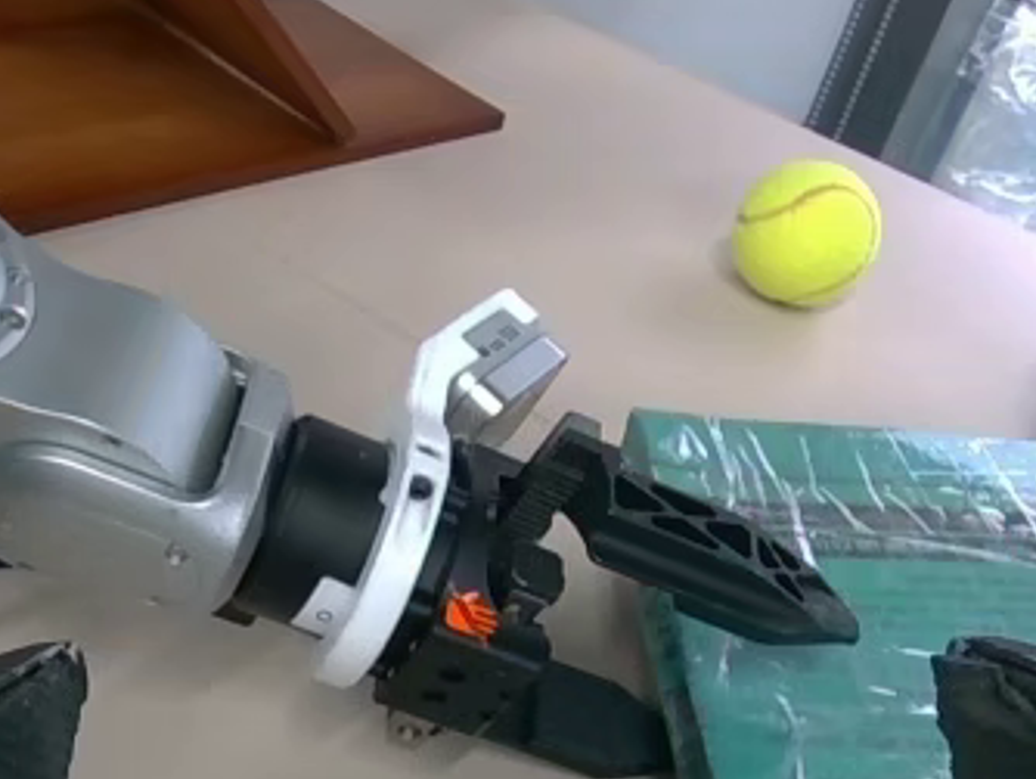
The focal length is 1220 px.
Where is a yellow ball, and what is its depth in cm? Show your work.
Position in the image: (804, 234)
Endpoints: (733, 234), (879, 234)
Apparent size = 879 − 733 = 146 px
Physical size ≈ 5.8 cm
Distance = focal length × physical size ÷ apparent size = 1220 × 5.8 ÷ 146 = 48.5 cm
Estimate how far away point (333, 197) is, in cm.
52.4
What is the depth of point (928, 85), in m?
0.850
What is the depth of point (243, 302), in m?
0.451
